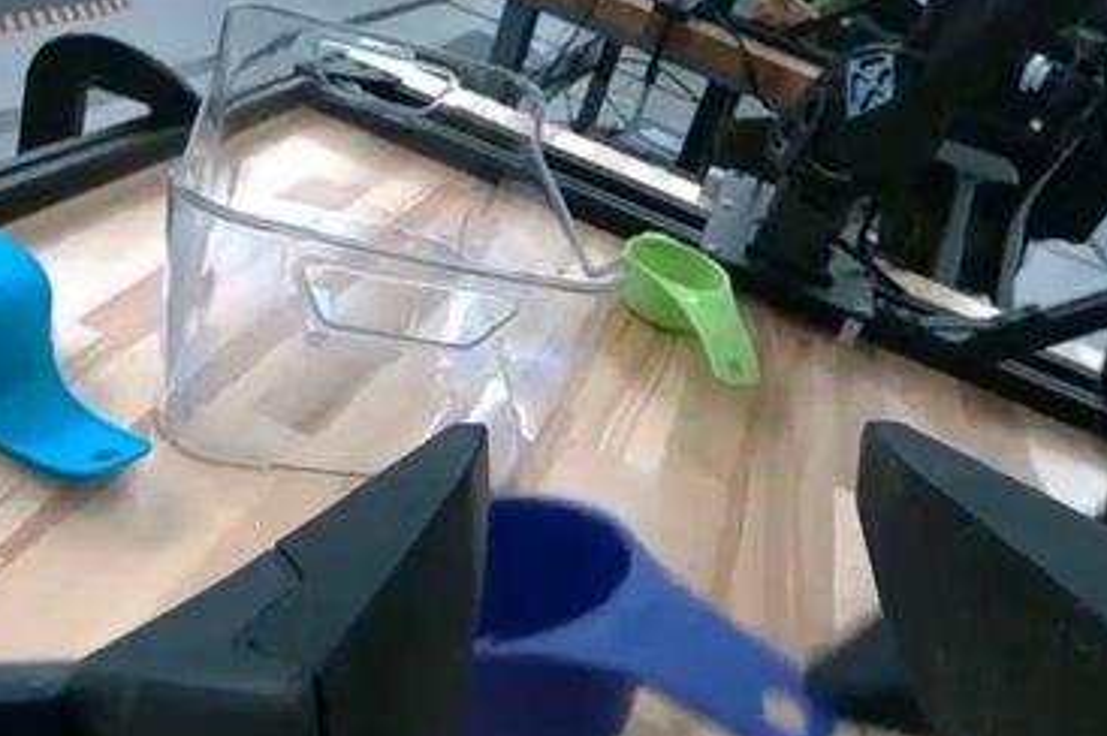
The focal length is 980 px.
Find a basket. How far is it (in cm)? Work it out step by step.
Position in the image: (393, 288)
Opposite edges: (171, 215), (600, 327)
Span in pixels = sqrt((600 - 171)**2 + (327 - 215)**2) = 443 px
Physical span ~ 15.6 cm
Depth = focal length * physical span / span in pixels = 980 * 15.6 / 443 = 34.5 cm
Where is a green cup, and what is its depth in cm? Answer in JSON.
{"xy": [683, 297], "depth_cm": 56.2}
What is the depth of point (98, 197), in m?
0.503
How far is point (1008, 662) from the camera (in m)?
0.076
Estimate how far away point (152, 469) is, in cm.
35.2
